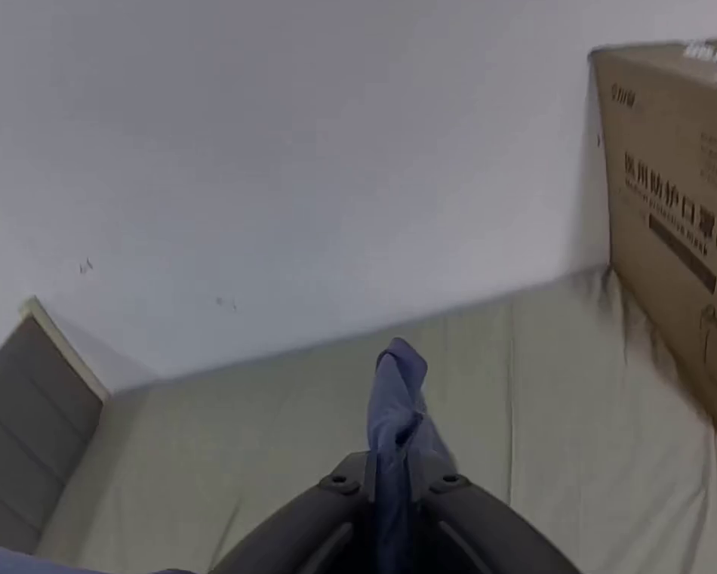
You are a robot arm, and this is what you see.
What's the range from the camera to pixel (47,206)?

879 mm

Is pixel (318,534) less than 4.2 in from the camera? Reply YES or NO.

YES

